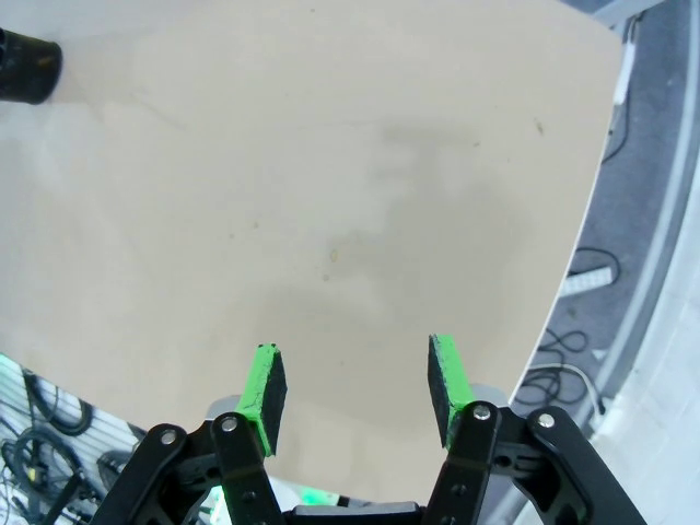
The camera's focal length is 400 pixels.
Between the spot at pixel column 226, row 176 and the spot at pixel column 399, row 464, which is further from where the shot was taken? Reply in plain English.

The farther one is the spot at pixel column 399, row 464.

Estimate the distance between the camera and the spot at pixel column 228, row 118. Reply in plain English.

I'd say 33.5 cm.

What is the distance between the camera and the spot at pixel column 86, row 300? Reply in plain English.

Close to 38.8 cm.

